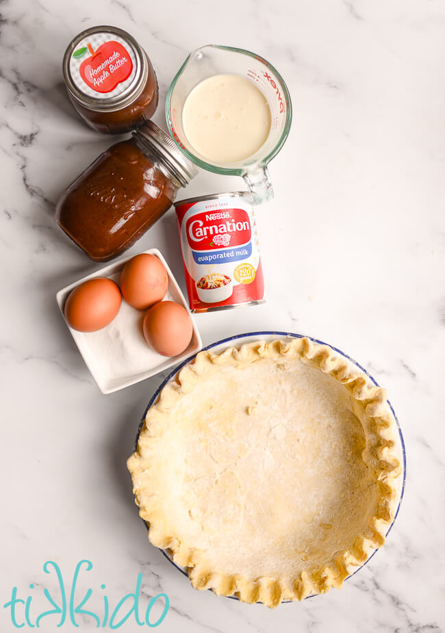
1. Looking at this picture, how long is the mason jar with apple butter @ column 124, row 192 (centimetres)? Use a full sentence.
At full length, the mason jar with apple butter @ column 124, row 192 measures close to 12.1cm.
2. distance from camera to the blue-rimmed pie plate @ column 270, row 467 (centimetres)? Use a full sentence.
From where the picture was taken, the blue-rimmed pie plate @ column 270, row 467 is about 59.6cm away.
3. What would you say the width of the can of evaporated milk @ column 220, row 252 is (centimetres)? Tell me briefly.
The can of evaporated milk @ column 220, row 252 measures 6.5cm across.
